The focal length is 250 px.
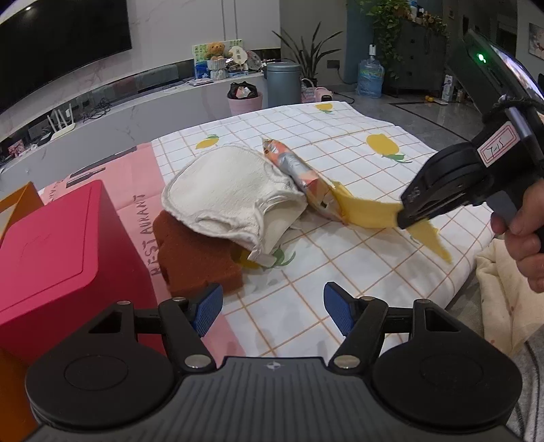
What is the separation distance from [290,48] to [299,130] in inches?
68.63

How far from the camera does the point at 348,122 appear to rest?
0.52 metres

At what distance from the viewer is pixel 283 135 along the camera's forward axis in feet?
1.53

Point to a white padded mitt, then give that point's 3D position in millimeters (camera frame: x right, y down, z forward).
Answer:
(228,190), at (-42, -35, 238)

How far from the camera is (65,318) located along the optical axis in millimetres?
96

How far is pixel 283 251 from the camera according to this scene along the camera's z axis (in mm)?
259

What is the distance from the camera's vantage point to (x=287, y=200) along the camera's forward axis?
0.24 meters

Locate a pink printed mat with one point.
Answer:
(135, 190)

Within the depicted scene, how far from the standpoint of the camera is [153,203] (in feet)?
1.07

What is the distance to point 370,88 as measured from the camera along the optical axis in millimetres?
2089

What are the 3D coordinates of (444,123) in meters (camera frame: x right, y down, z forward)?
(1.526, -0.919, 1.738)

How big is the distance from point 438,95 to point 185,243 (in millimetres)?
3589

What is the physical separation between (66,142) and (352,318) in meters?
1.76

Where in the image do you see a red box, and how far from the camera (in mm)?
(58,244), 113 mm

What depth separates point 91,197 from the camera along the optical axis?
14.9cm

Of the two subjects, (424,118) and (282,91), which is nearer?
(282,91)

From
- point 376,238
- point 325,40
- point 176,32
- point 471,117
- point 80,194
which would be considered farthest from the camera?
point 471,117

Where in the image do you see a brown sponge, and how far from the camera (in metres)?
(197,258), 0.209 metres

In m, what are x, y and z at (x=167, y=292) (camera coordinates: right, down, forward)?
(-0.100, 0.062, 0.222)

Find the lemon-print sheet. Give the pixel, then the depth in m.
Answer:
[340,156], 0.403 m

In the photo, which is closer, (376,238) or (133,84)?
(376,238)

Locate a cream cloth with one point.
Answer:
(503, 289)

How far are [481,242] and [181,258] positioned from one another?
35.7cm
